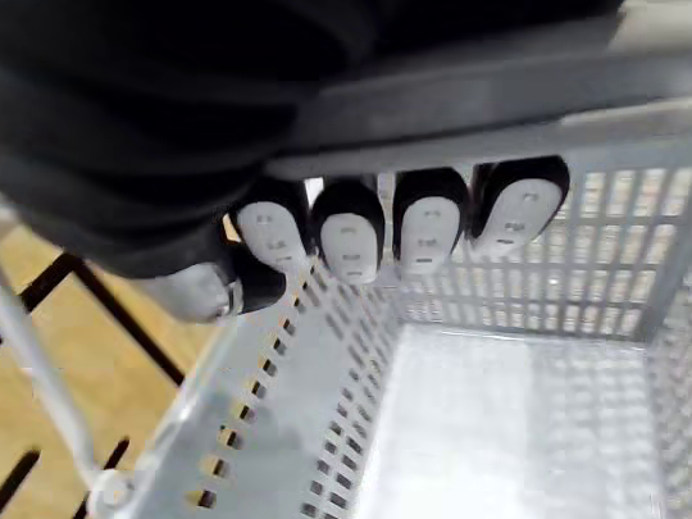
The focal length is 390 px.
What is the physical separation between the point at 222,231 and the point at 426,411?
0.958 feet

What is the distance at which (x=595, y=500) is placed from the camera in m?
0.253

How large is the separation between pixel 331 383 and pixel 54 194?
0.805 ft

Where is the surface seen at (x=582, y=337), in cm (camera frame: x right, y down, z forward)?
(19.5, 6.5, 31.5)

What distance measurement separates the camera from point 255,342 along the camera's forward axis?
0.696ft

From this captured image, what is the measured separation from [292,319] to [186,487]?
10.7cm

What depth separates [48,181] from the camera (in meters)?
0.055

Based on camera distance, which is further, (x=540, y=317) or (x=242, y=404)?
(x=540, y=317)

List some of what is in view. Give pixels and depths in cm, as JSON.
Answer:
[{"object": "empty basket", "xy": [514, 419], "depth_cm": 30.0}, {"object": "handle", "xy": [564, 87], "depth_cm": 5.5}]

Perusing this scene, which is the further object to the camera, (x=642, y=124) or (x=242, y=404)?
(x=242, y=404)

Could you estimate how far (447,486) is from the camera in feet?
0.939

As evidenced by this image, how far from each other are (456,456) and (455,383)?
59 millimetres

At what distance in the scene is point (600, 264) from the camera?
256 millimetres

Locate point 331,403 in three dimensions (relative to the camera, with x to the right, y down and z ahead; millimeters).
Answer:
(-11, 105, 277)

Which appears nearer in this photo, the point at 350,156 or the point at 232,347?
the point at 350,156

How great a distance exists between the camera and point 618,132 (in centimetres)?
5.8

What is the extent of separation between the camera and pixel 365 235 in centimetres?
8.5

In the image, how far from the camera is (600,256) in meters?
0.251
